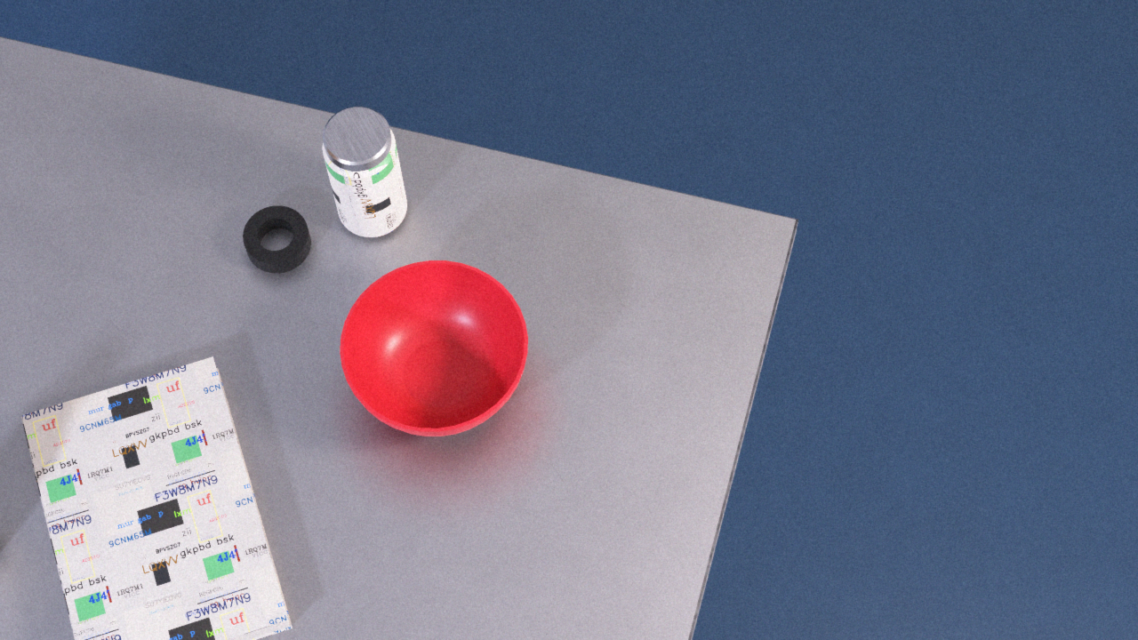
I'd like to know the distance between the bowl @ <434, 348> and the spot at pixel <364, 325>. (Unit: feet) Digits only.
0.2

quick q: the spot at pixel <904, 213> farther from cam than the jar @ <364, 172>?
Yes

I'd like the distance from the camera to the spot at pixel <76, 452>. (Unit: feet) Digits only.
5.8

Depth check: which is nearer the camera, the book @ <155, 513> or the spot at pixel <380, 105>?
book @ <155, 513>

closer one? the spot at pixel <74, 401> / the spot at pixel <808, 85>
spot at pixel <74, 401>

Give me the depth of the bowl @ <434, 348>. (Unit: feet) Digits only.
5.9

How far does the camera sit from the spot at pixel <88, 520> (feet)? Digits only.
5.7

